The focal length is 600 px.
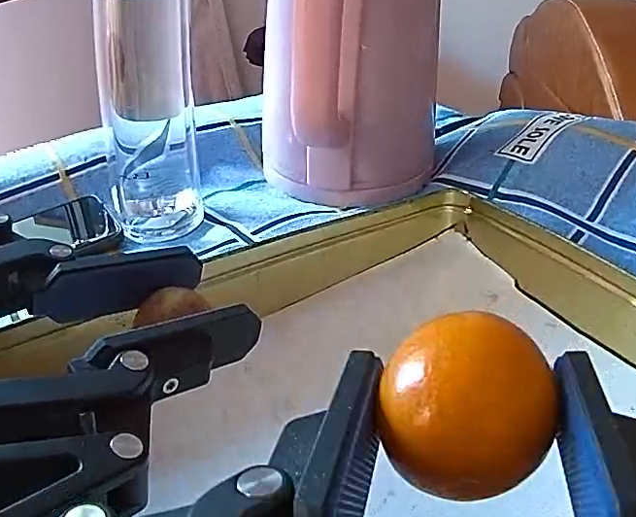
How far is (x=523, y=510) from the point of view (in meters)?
0.195

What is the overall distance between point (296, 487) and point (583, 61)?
53.37 inches

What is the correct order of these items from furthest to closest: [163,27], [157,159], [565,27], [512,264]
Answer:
1. [565,27]
2. [157,159]
3. [163,27]
4. [512,264]

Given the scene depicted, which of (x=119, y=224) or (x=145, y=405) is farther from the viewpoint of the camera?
(x=119, y=224)

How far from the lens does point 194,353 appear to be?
0.158 m

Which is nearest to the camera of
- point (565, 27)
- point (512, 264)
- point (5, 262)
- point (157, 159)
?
point (5, 262)

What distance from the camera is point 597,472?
7.7 centimetres

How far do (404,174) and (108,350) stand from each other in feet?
1.062

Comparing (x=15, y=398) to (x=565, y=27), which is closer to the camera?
(x=15, y=398)

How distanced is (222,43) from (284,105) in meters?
2.011

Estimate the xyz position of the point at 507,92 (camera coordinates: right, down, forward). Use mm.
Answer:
(664, -594, 1996)

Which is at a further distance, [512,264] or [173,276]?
[512,264]

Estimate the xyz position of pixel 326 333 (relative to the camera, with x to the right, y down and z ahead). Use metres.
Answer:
(0.004, 0.036, 0.286)

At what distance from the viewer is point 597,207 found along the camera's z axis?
35.3 cm

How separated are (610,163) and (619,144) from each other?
0.071 feet

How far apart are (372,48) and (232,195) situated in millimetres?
152

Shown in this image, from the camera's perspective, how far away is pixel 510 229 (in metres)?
0.303

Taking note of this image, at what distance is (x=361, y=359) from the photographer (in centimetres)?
11.7

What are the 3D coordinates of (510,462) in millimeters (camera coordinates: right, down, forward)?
(32, 36, 97)

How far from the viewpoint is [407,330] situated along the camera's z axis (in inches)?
11.25

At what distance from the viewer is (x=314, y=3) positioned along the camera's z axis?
308 millimetres

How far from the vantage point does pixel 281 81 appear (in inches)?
16.12

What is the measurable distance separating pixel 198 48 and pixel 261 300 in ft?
7.008
